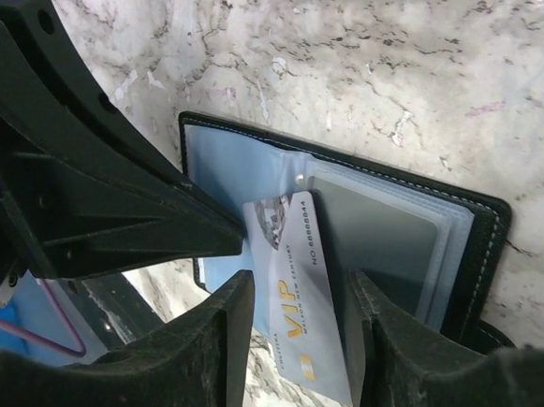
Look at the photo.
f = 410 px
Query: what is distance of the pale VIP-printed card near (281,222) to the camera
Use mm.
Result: Approximately 166 mm.
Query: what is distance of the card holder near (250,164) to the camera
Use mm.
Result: Approximately 178 mm.
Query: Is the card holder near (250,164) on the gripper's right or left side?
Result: Left.
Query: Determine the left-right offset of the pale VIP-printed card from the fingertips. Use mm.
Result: 8 mm to the left.
